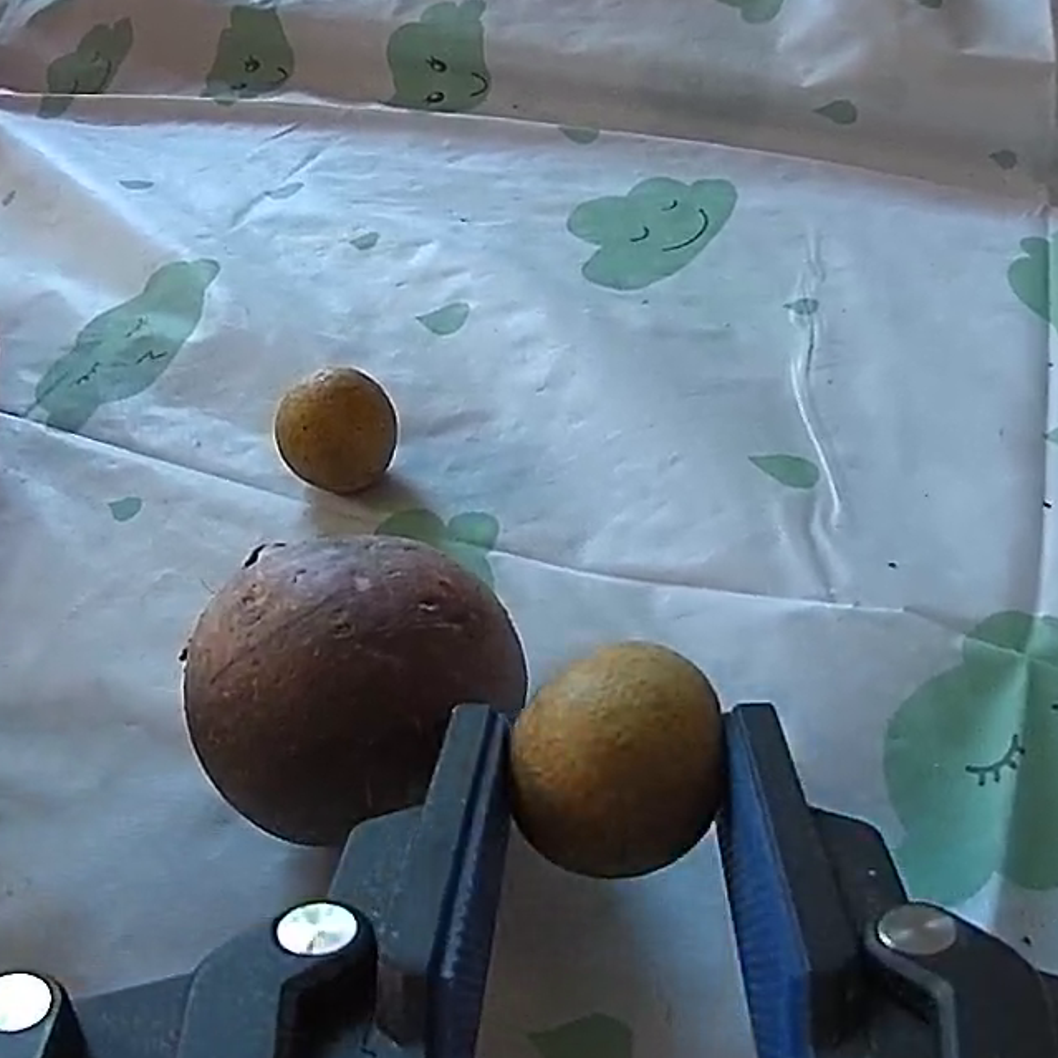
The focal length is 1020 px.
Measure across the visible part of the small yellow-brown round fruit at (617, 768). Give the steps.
Physical size ~ 2.7 cm
Edge pixels: (608, 644), (626, 879)
Apparent size = sqrt((626 - 608)**2 + (879 - 644)**2) = 236 px
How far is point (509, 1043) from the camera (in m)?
0.12
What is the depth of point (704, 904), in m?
0.14
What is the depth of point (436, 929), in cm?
7.9
